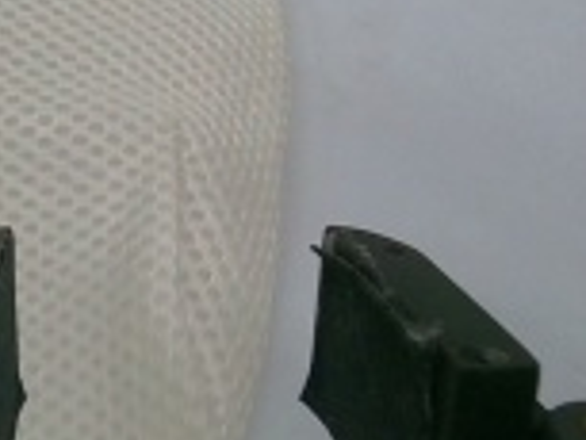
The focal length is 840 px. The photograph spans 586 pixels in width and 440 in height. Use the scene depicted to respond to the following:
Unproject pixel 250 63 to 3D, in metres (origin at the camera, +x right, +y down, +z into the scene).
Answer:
(-0.012, -0.040, 0.219)

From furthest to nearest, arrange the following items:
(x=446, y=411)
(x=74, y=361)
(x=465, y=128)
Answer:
(x=465, y=128) > (x=74, y=361) > (x=446, y=411)

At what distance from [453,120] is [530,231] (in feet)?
0.117

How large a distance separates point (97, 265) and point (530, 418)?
0.361ft

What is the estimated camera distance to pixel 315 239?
195mm

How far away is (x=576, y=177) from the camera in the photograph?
0.205m

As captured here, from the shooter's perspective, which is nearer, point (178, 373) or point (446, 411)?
point (446, 411)

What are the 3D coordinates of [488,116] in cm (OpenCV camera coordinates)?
(4.5, -2.5, 21.6)

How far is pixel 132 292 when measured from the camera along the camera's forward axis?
17.2cm

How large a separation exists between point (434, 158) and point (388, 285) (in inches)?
4.75

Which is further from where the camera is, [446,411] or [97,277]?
[97,277]

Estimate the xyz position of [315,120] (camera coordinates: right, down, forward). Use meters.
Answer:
(0.005, -0.025, 0.217)

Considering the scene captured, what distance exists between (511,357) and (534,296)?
0.360 ft

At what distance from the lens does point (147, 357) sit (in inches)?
6.54

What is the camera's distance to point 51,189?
6.56 inches

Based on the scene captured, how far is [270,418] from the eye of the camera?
16.8cm

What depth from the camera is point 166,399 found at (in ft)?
0.533

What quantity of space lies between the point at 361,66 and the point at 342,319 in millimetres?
140

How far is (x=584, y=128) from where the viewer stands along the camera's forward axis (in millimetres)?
213

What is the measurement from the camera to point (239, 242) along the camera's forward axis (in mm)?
187

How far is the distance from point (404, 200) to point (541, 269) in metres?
0.033

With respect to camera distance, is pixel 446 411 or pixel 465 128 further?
pixel 465 128

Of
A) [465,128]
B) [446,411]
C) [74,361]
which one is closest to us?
[446,411]
